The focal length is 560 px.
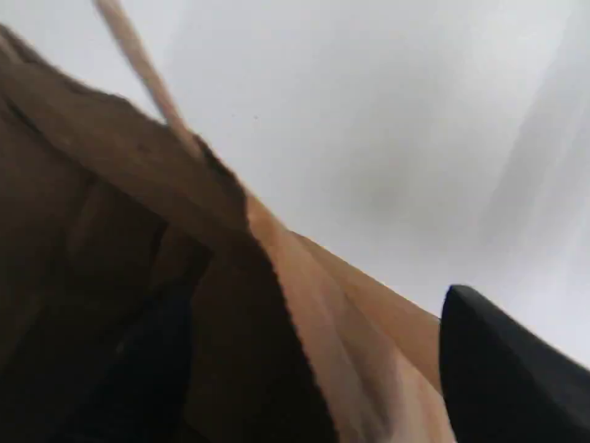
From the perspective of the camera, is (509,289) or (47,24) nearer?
(509,289)

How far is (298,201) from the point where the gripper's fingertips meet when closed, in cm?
26.4

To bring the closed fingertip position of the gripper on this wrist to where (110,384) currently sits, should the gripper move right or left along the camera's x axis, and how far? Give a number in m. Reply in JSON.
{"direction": "left", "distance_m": 0.030}

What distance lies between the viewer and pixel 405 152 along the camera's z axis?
358 mm

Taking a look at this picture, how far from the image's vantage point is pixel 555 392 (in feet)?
0.247

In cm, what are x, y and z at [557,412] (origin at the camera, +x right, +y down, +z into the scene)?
(3.2, 2.4, 7.0)

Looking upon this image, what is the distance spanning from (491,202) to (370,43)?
139 mm

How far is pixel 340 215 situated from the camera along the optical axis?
0.370m

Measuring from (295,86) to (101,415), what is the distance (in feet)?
1.138

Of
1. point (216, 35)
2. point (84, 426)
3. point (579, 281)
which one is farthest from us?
point (216, 35)

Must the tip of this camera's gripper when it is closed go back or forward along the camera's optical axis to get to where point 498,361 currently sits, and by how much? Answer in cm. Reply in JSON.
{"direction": "back", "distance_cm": 3.3}

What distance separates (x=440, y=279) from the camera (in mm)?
336

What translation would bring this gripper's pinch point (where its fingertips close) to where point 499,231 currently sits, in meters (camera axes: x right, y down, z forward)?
(0.116, -0.017, 0.205)

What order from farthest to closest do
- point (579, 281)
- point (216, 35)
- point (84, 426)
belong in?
point (216, 35), point (579, 281), point (84, 426)

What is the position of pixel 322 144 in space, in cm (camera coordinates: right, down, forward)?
(1.9, -5.3, 38.4)

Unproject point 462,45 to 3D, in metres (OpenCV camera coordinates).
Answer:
(0.108, -0.114, 0.354)

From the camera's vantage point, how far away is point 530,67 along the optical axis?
1.095 ft

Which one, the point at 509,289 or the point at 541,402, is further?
the point at 509,289

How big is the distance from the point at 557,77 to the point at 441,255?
12.7 centimetres

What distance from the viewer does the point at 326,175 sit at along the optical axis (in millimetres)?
378

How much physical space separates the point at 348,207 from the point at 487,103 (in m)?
0.109

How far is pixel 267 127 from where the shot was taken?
0.403 meters

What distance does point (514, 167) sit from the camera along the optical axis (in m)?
0.329

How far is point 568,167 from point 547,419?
0.920ft

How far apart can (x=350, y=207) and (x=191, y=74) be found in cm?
17.1

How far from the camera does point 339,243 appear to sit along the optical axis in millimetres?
367

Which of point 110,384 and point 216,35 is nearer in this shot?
point 110,384
